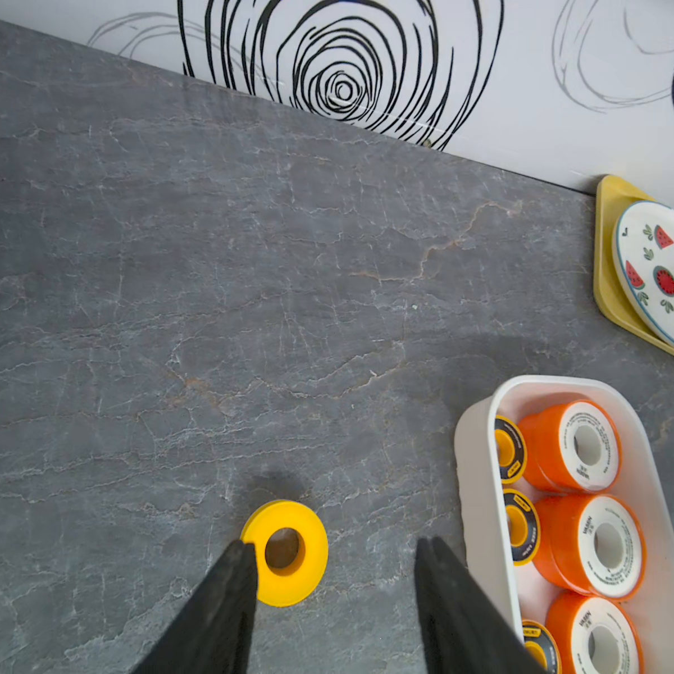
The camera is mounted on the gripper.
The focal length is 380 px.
If columns are counted from the image's left edge, is the orange spool @ [572, 438]'s column number minus the yellow spool @ [284, 586]'s negative or positive?
[A] positive [B] negative
[A]
In image coordinates where x increases rightward, what sign, positive or negative, does the horizontal displacement from the orange spool @ [572, 438] to the yellow spool @ [284, 586] have?
[A] positive [B] negative
[B]
